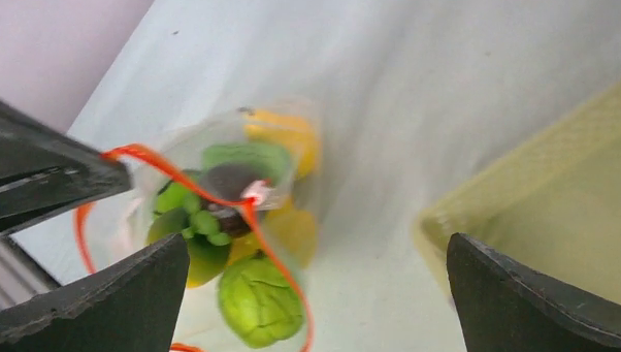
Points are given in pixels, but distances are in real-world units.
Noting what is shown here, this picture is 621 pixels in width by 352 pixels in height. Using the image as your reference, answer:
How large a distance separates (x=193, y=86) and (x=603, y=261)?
51.0cm

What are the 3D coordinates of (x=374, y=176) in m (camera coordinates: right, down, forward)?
(0.066, 0.000, 0.451)

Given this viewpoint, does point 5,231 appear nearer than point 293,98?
Yes

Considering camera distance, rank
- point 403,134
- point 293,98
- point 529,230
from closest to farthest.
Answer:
point 529,230, point 403,134, point 293,98

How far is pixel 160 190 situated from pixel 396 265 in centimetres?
24.4

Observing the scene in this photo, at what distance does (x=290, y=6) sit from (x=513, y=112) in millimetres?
324

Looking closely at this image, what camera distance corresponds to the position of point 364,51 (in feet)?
1.70

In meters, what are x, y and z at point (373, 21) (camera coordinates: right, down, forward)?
(0.075, -0.182, 0.528)

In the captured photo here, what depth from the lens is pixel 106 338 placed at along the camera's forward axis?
9.3 cm

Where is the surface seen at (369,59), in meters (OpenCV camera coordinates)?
(0.068, -0.132, 0.510)

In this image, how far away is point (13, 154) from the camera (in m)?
0.22

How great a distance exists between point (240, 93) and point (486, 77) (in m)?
0.29

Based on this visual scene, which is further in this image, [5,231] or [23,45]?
[23,45]

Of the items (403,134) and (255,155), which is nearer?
(255,155)

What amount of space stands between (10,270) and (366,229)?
0.51 m

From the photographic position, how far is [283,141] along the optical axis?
0.43m

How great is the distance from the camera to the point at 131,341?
105mm

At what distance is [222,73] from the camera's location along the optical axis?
0.60 metres

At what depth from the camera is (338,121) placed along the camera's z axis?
49.4 centimetres

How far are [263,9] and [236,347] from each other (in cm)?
43.4

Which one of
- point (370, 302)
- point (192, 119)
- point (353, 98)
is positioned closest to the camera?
point (370, 302)

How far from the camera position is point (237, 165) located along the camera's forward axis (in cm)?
39.9

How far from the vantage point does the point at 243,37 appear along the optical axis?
0.61 metres
